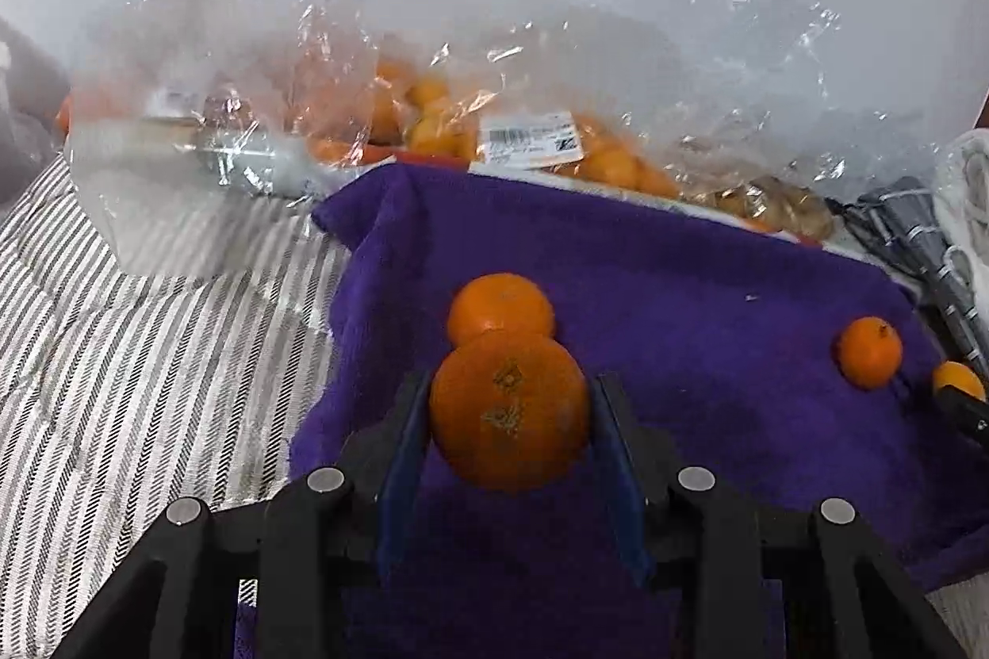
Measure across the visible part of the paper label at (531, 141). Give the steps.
True span ≈ 6.2 cm
Endpoints: (478, 145), (581, 139)
Span in the image = √((581 − 478)² + (145 − 139)²) = 103 px
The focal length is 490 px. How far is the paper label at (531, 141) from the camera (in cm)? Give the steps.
Distance = focal length × true span / span in the image = 490 × 6.2 / 103 = 29.5 cm
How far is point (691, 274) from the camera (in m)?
0.249
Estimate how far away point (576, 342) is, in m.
0.204
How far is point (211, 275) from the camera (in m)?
0.188
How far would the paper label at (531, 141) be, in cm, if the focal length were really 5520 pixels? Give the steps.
Distance = focal length × true span / span in the image = 5520 × 6.2 / 103 = 332.3 cm
